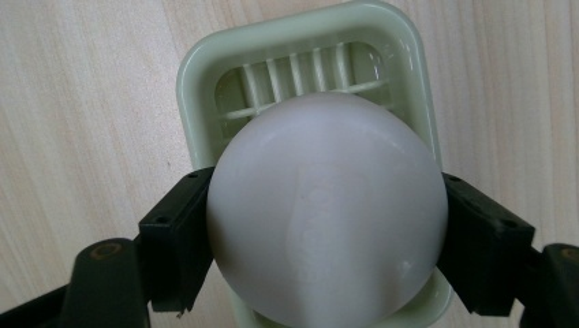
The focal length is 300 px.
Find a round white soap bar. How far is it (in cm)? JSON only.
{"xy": [328, 208], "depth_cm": 6.8}
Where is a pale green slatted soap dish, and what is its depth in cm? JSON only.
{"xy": [343, 48], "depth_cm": 10.8}
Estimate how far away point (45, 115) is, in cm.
13.1
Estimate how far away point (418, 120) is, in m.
0.099
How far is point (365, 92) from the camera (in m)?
0.115
